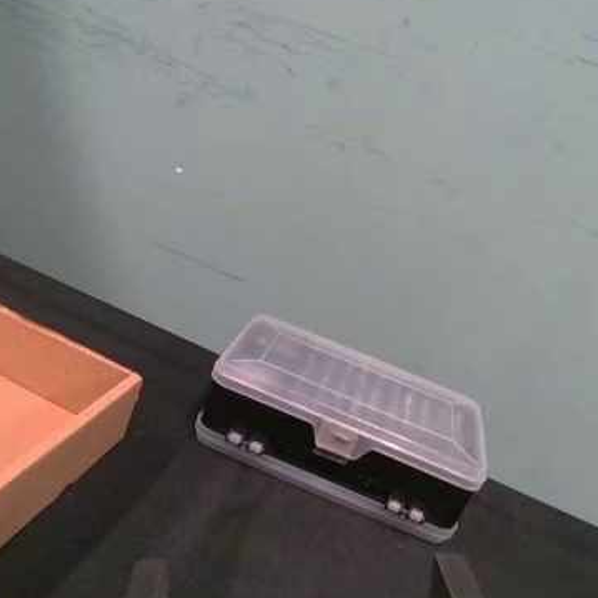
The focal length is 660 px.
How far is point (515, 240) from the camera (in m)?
0.619
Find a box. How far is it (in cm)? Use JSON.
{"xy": [342, 423], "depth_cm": 35.1}
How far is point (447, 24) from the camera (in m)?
0.576
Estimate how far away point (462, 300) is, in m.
0.655
